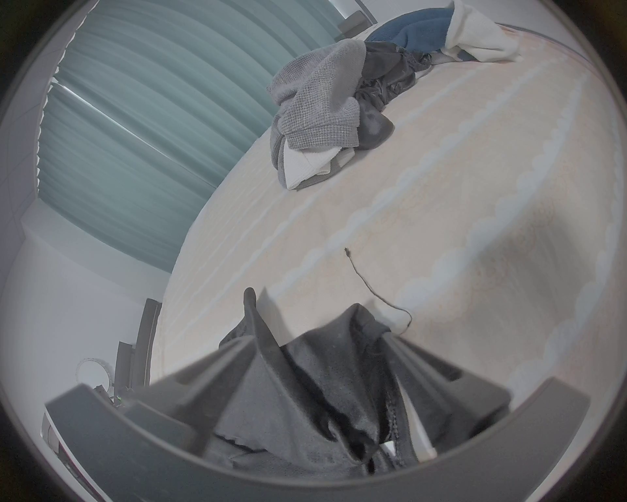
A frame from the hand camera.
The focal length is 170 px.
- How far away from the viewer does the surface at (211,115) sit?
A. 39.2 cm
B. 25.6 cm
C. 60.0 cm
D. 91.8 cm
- D
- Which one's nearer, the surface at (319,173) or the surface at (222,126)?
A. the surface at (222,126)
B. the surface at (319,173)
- B
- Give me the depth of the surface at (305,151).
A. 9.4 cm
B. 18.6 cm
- B
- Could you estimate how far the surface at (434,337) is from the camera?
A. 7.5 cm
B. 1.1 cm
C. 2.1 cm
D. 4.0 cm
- A
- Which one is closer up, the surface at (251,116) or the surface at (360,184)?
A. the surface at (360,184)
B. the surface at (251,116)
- A
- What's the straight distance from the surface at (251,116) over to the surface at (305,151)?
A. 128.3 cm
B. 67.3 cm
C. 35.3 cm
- A
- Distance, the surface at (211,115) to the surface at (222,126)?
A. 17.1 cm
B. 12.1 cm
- B
